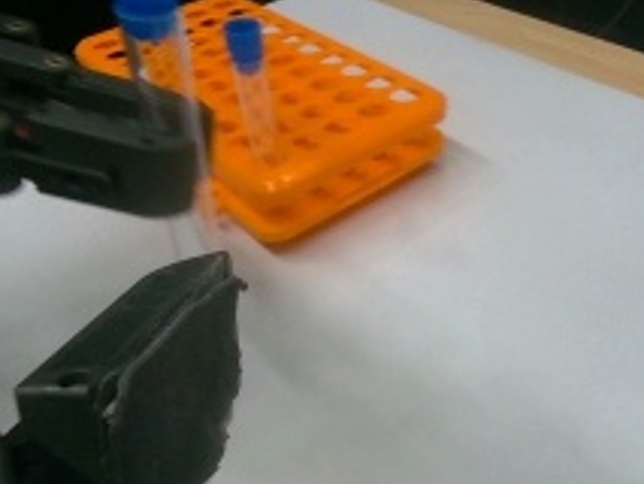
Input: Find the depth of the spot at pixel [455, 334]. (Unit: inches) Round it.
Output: 11 inches
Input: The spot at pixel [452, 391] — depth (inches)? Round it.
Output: 10 inches
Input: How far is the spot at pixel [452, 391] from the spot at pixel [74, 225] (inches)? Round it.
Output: 9 inches
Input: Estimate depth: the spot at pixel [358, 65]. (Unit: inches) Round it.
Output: 16 inches
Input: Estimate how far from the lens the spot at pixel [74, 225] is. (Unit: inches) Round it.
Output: 15 inches
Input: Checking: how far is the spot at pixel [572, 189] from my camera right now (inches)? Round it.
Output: 14 inches
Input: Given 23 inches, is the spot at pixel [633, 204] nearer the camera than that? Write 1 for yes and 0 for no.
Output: 1
